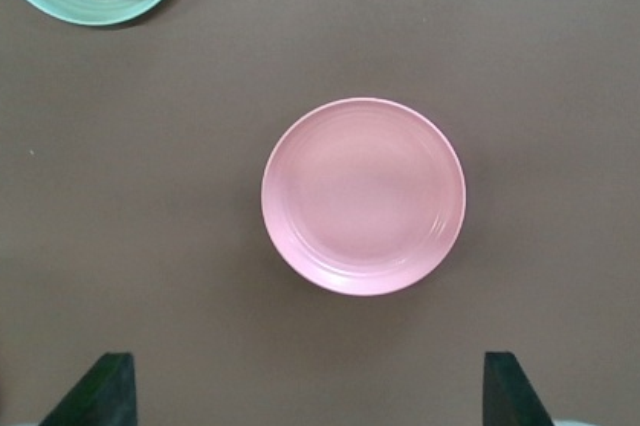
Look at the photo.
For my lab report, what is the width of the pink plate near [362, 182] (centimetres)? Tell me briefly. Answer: 19.8 centimeters
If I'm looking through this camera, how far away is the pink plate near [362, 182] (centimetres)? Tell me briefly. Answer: Around 59.4 centimeters.
